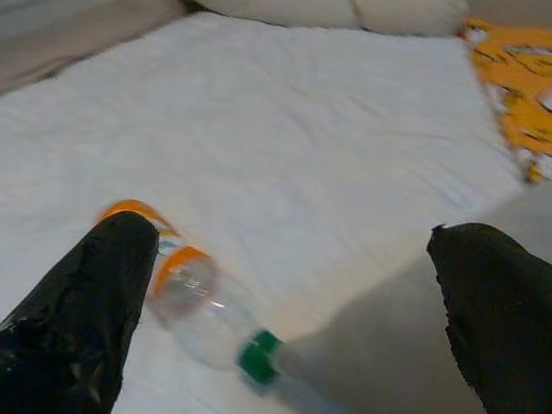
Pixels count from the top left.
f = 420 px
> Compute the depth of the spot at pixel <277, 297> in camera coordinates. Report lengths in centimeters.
around 33.7 cm
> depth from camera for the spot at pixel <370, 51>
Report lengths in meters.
around 0.846 m
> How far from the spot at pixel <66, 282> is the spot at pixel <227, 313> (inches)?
around 9.0 in
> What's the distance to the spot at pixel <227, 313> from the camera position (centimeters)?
around 28.7 cm
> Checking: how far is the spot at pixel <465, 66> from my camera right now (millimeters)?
around 801 mm
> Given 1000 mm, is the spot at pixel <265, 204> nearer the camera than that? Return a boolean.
true
